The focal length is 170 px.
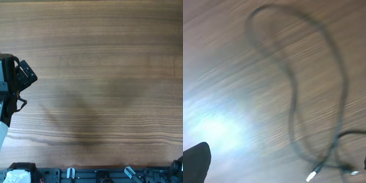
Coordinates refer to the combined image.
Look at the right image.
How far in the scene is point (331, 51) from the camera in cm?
24.1

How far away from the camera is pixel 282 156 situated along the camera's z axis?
27.1 centimetres

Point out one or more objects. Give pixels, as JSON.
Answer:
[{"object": "cables", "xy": [293, 102]}]

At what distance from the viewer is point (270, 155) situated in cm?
27.7

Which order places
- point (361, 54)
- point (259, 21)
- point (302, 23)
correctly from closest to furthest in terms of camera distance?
point (361, 54) < point (302, 23) < point (259, 21)

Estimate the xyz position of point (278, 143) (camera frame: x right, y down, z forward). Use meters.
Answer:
(0.008, 0.085, 0.272)

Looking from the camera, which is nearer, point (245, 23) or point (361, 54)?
point (361, 54)

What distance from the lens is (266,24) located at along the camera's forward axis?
27.2 cm

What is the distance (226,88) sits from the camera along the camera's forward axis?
0.299 metres

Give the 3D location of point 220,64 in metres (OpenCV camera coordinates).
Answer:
(-0.093, -0.047, 0.301)

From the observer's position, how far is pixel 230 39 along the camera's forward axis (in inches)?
11.57

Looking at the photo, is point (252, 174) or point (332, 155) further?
point (252, 174)

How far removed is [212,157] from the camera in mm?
314

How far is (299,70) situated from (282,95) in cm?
4.8

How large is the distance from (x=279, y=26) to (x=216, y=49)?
121 mm

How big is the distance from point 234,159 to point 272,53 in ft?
0.643

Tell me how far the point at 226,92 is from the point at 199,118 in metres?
0.076

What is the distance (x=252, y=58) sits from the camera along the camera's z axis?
282mm
